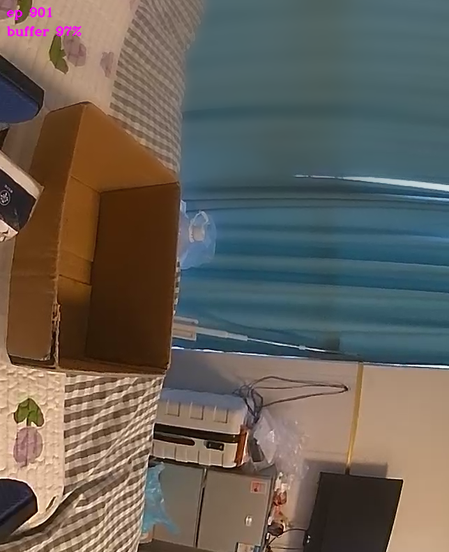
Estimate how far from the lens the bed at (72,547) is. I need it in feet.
Approx. 1.4ft.

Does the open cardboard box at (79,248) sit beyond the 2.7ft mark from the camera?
No.

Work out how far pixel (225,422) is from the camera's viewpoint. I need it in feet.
Approx. 5.6ft.

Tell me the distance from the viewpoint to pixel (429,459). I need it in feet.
Approx. 6.2ft.

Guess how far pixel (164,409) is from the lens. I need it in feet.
Approx. 5.9ft.

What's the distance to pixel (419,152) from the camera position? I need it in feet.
Approx. 6.0ft.

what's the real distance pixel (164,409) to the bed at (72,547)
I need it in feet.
Approx. 4.5ft.

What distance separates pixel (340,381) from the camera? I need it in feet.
Approx. 6.8ft.

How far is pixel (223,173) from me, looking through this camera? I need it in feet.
Approx. 7.4ft.

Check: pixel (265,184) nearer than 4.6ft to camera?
No.

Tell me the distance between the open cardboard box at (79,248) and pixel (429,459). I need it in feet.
Approx. 6.9ft.

